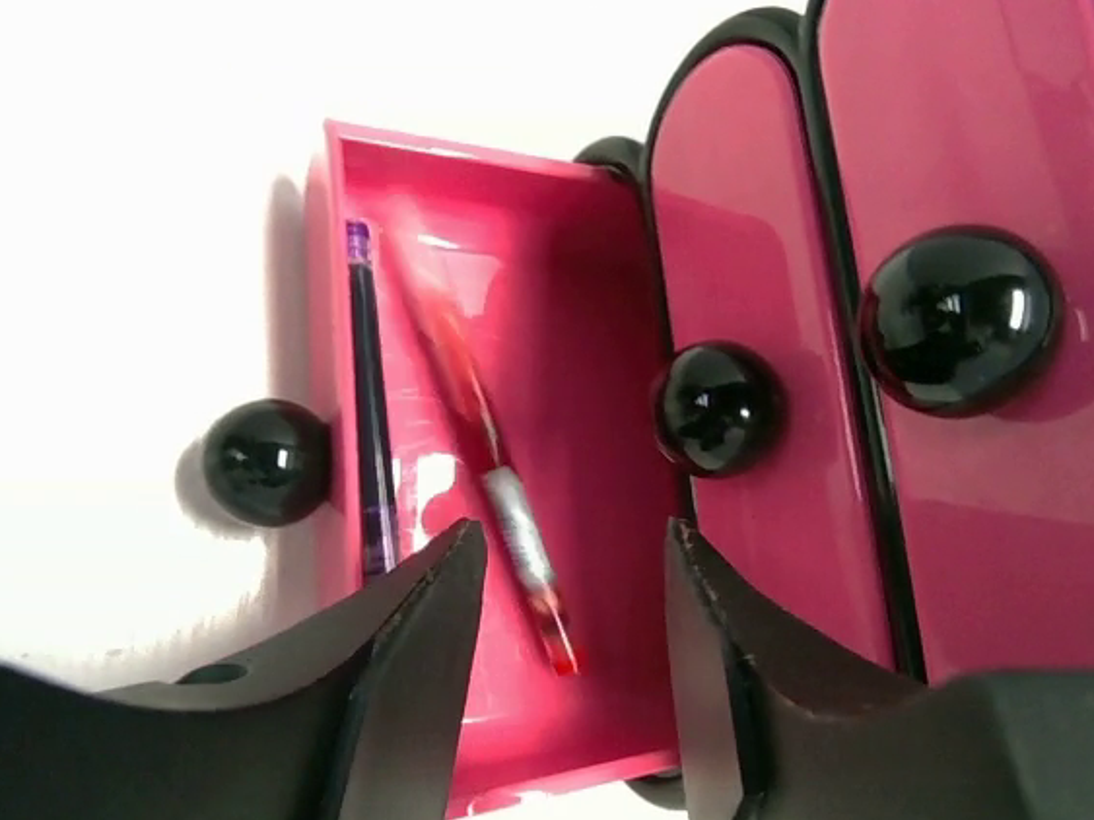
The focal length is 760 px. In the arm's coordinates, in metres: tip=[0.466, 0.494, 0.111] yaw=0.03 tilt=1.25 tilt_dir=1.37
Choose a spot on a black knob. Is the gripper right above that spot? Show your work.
Black knob: at (265, 451)
Where the gripper would land: (409, 581)
Error right in the image ≈ -0.048 m
Error up in the image ≈ 0.021 m
Image right, in the arm's axes = (cos(yaw), sin(yaw)) = (cos(0.03), sin(0.03)) = (1.000, 0.030)
Image up, in the arm's axes = (-sin(yaw), cos(yaw)) = (-0.030, 1.000)
Move = error right × image right + error up × image up = -0.048 × (1.000, 0.030) + 0.021 × (-0.030, 1.000) = (-0.049, 0.020) m
New position = tip + move = (0.466, 0.494) + (-0.049, 0.020) = (0.417, 0.514) m
Distance to move = √((-0.049)² + 0.020²) = 0.053 m
Lined up (within 0.02 m)? 0.053 ≥ 0.02, so no
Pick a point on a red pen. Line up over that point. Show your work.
Red pen: at (430, 302)
Where the gripper would land: (409, 581)
Error right in the image ≈ -0.006 m (measured in the arm's xy plane; from this camera angle, the point appears right of the landing spot)
Error up in the image ≈ 0.080 m
Image right, in the arm's axes = (cos(yaw), sin(yaw)) = (cos(0.03), sin(0.03)) = (1.000, 0.030)
Image up, in the arm's axes = (-sin(yaw), cos(yaw)) = (-0.030, 1.000)
Move = error right × image right + error up × image up = -0.006 × (1.000, 0.030) + 0.080 × (-0.030, 1.000) = (-0.008, 0.080) m
New position = tip + move = (0.466, 0.494) + (-0.008, 0.080) = (0.458, 0.574) m
Distance to move = √((-0.008)² + 0.080²) = 0.080 m
Lined up already (within 0.02 m)? 0.080 ≥ 0.02, so no
